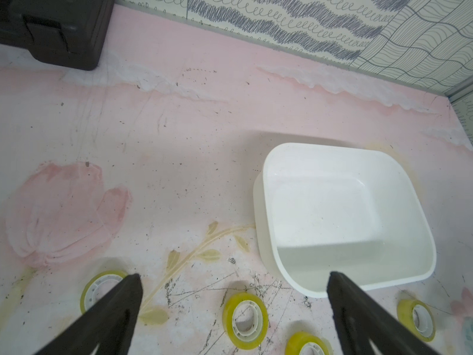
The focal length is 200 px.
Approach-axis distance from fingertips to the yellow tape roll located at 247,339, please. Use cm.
5.2
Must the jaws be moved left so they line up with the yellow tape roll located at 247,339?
No.
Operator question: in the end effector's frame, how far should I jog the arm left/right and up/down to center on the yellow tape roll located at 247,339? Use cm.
1.3 right / 15.5 down
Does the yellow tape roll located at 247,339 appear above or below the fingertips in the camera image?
Below.
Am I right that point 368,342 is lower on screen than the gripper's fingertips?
Yes.
